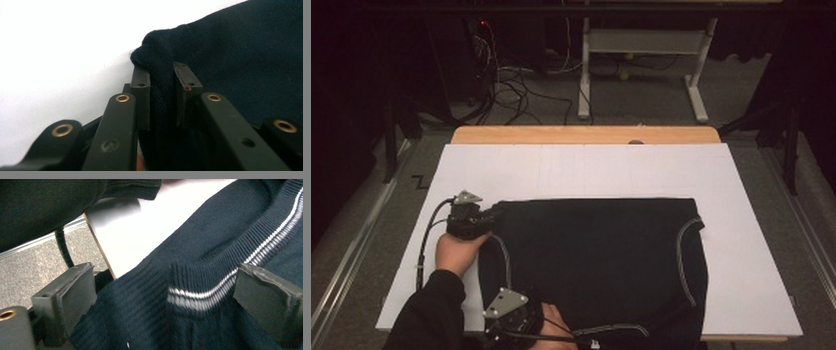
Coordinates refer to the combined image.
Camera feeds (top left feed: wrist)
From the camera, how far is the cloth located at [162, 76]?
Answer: I'd estimate 93 mm.
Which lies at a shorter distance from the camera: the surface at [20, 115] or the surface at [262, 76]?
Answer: Looks like the surface at [20, 115].
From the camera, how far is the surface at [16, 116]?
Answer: The camera is 92 mm from the surface at [16, 116].
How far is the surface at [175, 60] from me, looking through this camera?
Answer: Approximately 118 mm.
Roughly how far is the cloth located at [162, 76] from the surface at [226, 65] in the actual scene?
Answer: approx 61 mm
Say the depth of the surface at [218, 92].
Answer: Somewhere near 111 mm.
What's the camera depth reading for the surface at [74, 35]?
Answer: Maybe 125 mm.
